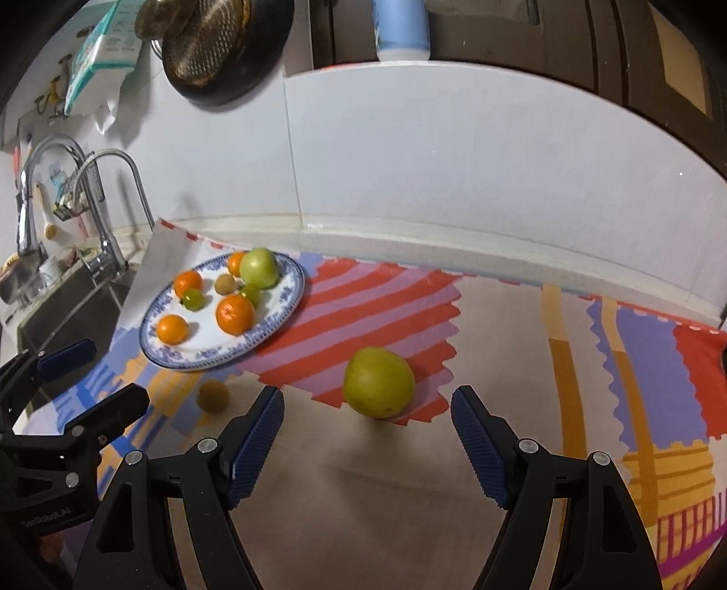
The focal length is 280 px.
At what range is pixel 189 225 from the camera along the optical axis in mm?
418

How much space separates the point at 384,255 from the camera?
0.33 meters

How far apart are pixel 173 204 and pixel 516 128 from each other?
54.7cm

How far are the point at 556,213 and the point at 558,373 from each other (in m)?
0.17

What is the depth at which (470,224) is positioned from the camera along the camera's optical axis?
0.29 metres

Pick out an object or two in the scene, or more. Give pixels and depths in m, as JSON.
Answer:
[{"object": "blue-and-white plate", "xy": [292, 297], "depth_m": 0.287}, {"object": "larger yellow-green fruit", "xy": [378, 381], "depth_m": 0.169}, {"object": "loose small brown fruit", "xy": [212, 395], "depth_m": 0.187}]

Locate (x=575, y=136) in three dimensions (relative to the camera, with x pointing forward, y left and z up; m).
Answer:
(0.178, -0.206, 0.175)

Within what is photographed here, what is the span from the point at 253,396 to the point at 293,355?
0.05 m

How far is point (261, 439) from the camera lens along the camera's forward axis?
0.09 metres

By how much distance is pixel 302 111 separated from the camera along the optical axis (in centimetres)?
25.4

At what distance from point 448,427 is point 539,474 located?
132 millimetres

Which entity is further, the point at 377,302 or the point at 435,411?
the point at 377,302

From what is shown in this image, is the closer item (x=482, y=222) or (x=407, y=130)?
(x=407, y=130)

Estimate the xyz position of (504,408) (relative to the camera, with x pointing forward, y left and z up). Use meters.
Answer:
(0.188, -0.105, -0.074)

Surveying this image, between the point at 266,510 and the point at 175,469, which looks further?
the point at 266,510

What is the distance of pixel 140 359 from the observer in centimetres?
23.8

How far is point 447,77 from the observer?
190 mm

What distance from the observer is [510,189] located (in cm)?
24.5
